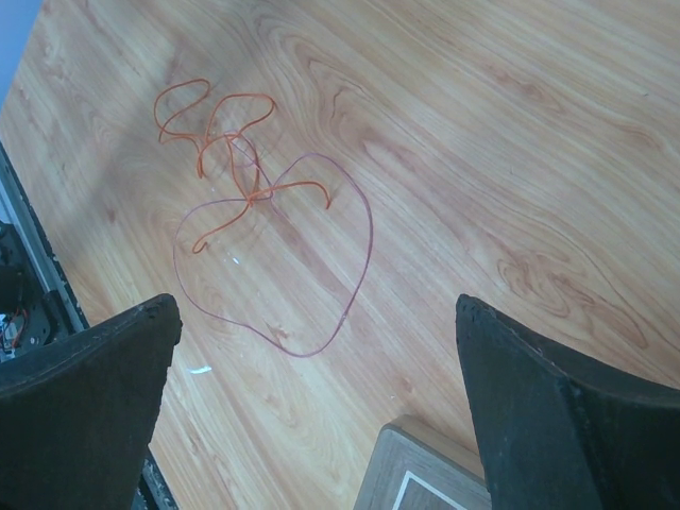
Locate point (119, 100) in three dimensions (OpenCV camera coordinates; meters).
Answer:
(-0.243, -0.170, 0.493)

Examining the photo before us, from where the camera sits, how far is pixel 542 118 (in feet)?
0.846

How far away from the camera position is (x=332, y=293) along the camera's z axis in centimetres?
33.1

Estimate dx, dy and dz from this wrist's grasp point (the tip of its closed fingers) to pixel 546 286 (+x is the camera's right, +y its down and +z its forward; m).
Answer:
(0.123, 0.000, 0.105)

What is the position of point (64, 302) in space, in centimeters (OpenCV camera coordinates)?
(-33.6, 5.8, 54.4)

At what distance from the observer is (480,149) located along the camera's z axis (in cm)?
27.6

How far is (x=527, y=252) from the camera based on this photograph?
0.853 feet

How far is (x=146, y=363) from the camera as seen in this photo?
0.401 feet

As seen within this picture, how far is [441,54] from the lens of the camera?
11.49 inches

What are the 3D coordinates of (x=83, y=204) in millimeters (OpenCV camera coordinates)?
(-302, -59, 526)

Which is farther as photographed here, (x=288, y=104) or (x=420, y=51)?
(x=288, y=104)

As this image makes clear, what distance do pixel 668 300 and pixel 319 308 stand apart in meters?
0.210

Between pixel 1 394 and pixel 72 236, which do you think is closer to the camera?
pixel 1 394

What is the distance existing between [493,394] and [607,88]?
0.677 feet

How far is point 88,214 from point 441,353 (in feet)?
1.440

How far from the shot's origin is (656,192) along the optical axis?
8.98 inches

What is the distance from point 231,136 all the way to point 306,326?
0.589 feet

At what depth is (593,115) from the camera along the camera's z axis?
244 millimetres

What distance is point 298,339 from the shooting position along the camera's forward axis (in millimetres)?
346

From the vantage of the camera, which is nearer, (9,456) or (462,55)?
(9,456)

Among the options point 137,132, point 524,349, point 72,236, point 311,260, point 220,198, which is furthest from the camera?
point 72,236

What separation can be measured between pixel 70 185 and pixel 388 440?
48.9 centimetres

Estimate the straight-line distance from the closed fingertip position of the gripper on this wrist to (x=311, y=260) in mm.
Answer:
194

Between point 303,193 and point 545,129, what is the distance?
6.79 inches

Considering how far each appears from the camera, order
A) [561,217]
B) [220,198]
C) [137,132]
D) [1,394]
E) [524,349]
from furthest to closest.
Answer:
[137,132] > [220,198] > [561,217] > [524,349] > [1,394]

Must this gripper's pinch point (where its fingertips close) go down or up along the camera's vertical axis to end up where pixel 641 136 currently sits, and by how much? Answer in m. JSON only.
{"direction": "up", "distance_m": 0.077}

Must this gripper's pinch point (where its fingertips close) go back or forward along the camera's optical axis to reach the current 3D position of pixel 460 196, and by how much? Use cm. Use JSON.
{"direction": "forward", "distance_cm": 13.3}
